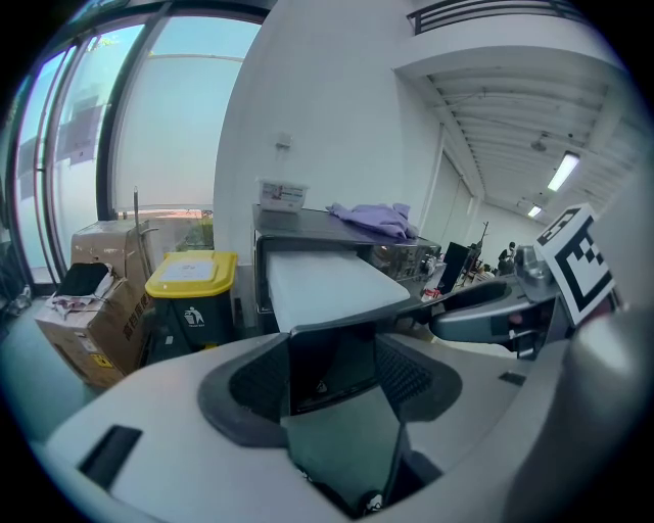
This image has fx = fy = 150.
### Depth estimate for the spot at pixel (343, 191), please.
The spot at pixel (343, 191) sits about 113.2 cm away.

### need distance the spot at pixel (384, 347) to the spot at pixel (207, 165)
They're about 127.5 cm apart.

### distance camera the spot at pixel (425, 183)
About 168.6 cm.

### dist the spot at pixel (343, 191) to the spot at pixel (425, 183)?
134.6 cm

